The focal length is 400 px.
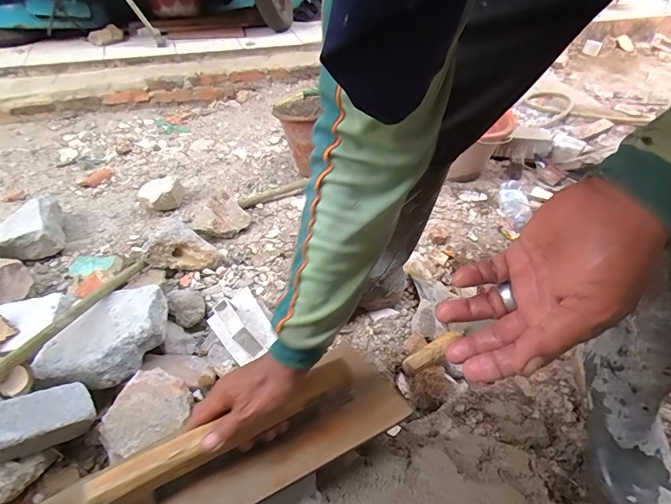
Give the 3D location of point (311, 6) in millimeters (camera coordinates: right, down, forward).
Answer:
(-139, -1419, 2315)

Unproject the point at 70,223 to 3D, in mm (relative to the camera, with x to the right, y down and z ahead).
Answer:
(-714, -78, 1078)

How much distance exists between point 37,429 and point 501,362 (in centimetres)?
64.0

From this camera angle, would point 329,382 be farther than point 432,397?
No

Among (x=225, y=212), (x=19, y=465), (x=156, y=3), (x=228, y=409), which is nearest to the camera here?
(x=228, y=409)

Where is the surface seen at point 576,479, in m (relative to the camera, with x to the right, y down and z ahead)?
(0.335, 0.315, 0.556)

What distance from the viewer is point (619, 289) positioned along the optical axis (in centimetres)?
22.6

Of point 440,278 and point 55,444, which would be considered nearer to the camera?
point 55,444

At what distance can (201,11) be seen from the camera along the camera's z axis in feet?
6.863

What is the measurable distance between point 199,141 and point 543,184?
1.231m

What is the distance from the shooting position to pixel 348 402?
0.509m

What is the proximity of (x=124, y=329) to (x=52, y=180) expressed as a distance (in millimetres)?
930

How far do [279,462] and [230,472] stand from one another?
5.5 cm

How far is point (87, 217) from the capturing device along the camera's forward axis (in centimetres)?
113.1

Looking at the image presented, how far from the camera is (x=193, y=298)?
0.855 meters

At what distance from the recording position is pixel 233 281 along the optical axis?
36.82 inches

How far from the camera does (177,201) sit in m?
1.140

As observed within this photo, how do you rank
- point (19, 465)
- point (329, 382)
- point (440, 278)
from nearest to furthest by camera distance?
point (329, 382) → point (19, 465) → point (440, 278)

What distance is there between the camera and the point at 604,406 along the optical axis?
548 millimetres

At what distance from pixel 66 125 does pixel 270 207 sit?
1.095 m

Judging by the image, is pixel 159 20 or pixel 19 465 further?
pixel 159 20

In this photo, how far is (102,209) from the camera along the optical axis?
117.5cm

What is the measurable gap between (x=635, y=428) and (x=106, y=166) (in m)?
1.594
